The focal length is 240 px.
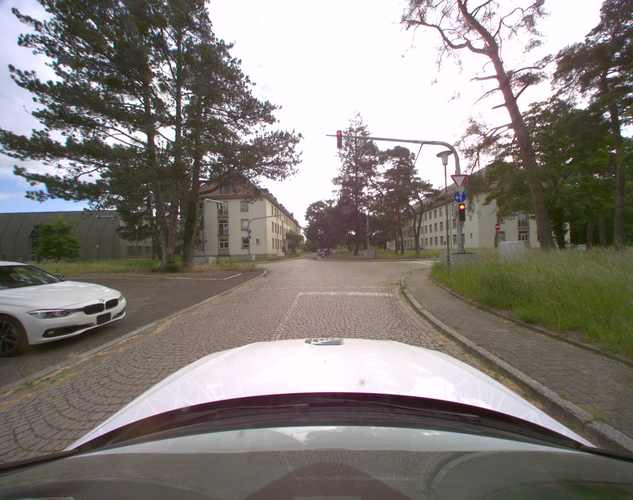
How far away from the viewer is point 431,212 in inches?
2532

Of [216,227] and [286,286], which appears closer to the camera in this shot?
[286,286]

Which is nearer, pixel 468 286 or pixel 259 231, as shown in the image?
pixel 468 286

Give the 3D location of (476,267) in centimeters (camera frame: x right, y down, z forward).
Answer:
(474, 56, 723)

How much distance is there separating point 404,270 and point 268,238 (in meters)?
33.1

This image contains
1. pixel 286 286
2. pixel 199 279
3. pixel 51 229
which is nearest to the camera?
pixel 286 286

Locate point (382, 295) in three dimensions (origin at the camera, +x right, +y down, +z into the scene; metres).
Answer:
(2.07, 1.56, 8.00)

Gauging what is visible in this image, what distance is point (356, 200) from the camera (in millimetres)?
39487

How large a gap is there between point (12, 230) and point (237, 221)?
43.7m

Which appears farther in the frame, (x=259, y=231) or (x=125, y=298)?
(x=259, y=231)

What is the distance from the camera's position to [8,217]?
151ft

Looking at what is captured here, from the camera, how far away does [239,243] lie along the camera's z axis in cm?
4503

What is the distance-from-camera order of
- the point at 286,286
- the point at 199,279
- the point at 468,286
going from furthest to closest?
the point at 199,279 > the point at 286,286 > the point at 468,286

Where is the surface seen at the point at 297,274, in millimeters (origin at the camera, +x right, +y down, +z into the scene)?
(-1484, 1607, 15099)

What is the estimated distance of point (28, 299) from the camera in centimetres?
386

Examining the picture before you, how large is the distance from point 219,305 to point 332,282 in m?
5.27

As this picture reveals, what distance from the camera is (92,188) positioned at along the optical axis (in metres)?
10.7

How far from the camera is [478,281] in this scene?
20.9 ft

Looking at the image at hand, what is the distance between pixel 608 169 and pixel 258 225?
42.3 meters

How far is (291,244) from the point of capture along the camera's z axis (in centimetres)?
6423

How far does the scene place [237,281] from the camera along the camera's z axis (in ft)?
40.3

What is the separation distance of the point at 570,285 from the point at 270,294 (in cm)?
754

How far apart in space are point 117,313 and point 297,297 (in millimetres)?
4382
